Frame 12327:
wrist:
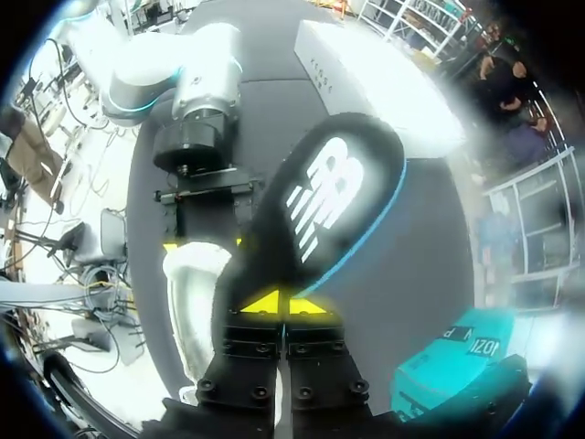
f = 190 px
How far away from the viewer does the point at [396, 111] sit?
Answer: Approx. 8.7 inches.
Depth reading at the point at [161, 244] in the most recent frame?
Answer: Approx. 9.2 inches.
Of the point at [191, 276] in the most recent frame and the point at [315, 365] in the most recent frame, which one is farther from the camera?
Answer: The point at [191, 276] in the most recent frame.
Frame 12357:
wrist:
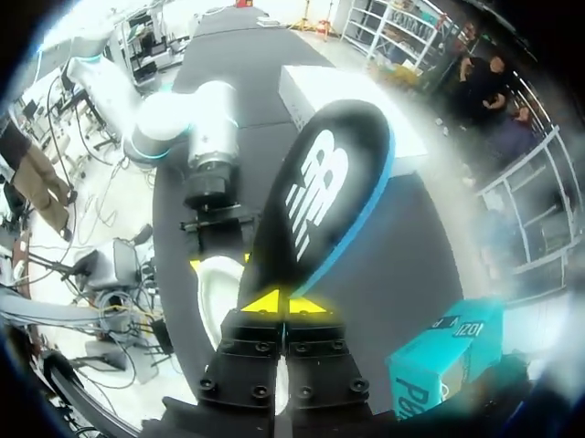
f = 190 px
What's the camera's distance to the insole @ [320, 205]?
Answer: Approx. 3.8 inches.
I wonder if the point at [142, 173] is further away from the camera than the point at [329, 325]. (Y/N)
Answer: Y.
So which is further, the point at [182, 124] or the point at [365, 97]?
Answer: The point at [365, 97].
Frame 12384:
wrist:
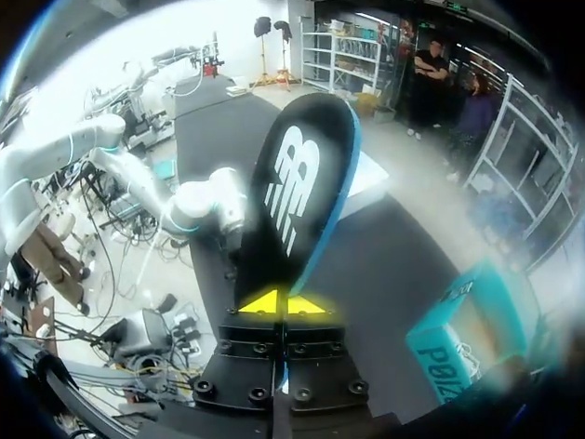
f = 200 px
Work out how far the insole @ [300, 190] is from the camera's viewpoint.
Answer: Approx. 4.3 inches.
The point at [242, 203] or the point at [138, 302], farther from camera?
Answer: The point at [138, 302].
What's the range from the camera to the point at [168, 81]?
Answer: Approx. 101.1 inches.
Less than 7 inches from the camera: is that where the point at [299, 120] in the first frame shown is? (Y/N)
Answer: N.
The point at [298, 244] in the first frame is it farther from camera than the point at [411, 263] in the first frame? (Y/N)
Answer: N.
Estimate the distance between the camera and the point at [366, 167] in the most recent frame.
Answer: Approx. 23.7 inches.
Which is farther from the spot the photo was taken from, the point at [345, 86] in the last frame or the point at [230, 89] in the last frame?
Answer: The point at [345, 86] in the last frame.
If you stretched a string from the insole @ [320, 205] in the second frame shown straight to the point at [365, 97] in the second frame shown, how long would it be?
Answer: Approx. 19.4 inches.
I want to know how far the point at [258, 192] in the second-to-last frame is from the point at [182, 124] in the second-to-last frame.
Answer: Approx. 8.1 inches.
